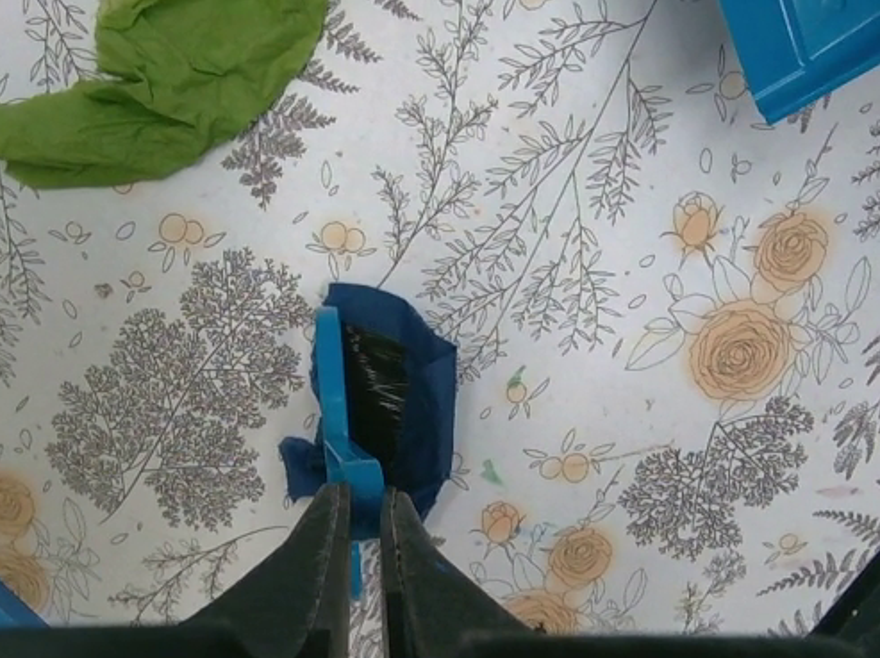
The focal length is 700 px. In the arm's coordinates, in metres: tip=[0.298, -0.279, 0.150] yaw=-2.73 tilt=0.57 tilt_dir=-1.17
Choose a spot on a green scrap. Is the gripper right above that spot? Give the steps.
Green scrap: at (199, 57)
Where the gripper would land: (369, 400)
Offset right in the picture ≈ -0.057 m
Offset up in the picture ≈ 0.108 m
Picture right, in the arm's axes = (cos(yaw), sin(yaw)) = (cos(-2.73), sin(-2.73)) = (-0.916, -0.400)
Picture up, in the arm's axes = (-sin(yaw), cos(yaw)) = (0.400, -0.916)
Move = offset right × picture right + offset up × picture up = -0.057 × (-0.916, -0.400) + 0.108 × (0.400, -0.916) = (0.095, -0.076) m
Target = tip + move = (0.298, -0.279) + (0.095, -0.076) = (0.393, -0.355) m
Length of the move = √(0.095² + (-0.076)²) = 0.122 m
Lined up (within 0.02 m)? 0.122 ≥ 0.02, so no
